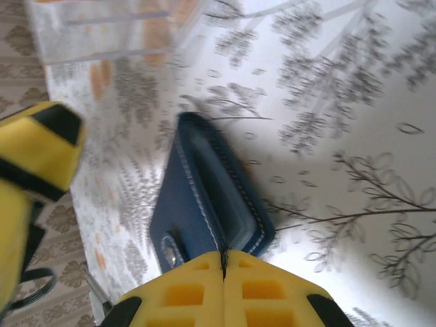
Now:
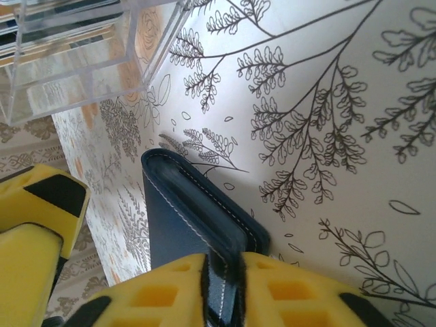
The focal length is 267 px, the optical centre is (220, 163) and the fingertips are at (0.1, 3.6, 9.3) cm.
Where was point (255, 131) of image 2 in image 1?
[282, 80]
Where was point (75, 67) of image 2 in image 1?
[120, 12]
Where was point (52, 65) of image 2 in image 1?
[99, 5]
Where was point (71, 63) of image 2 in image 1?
[116, 7]
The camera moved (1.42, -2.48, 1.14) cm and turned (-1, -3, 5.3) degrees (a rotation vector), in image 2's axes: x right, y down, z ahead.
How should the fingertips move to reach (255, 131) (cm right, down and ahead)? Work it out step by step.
Match in image 1: (282, 80)
Lens distortion: small
Corrected for the turn = (282, 80) rotated by (1, 3, -5.3) degrees = (289, 68)
Parallax in y = 68 − 131 = -63 px
Pixels from centre = 68 − 163 = -95 px
Depth = (focal length × move down − pixels from centre × move ahead) / parallax = (267 × (-2.48) − (-95) × 1.14) / (-63) = (-662.16 − (-108.3)) / (-63) = -553.86 / (-63) = 8.8 cm
Right of the camera = (x − centre x) × depth / focal length = (255 − 220) × 8.8 / 267 = 1.2 cm
Down from the camera = (y − centre y) × depth / focal length = (131 − 163) × 8.8 / 267 = -1.1 cm
From the fingertips = (right, down, depth) − fingertips = (1.2, -1.1, 8.8) − (0.1, 3.6, 9.3) = (1.1, -4.7, -0.5) cm
Is that point where the fingertips would close? no
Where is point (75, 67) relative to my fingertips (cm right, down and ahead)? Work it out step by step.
Match in image 1: (120, 12)
Lens distortion: small
Corrected for the turn = (120, 12) rotated by (1, 3, -5.3) degrees = (121, 18)
Parallax in y = 18 − 67 = -49 px
Pixels from centre = 18 − 163 = -145 px
Depth = (focal length × move down − pixels from centre × move ahead) / parallax = (267 × (-2.48) − (-145) × 1.14) / (-49) = (-662.16 − (-165.3)) / (-49) = -496.86 / (-49) = 10.1 cm
Right of the camera = (x − centre x) × depth / focal length = (75 − 220) × 10.1 / 267 = -5.5 cm
Down from the camera = (y − centre y) × depth / focal length = (67 − 163) × 10.1 / 267 = -3.6 cm
From the fingertips = (right, down, depth) − fingertips = (-5.5, -3.6, 10.1) − (0.1, 3.6, 9.3) = (-5.6, -7.2, 0.8) cm
Is that point where the fingertips would close? no
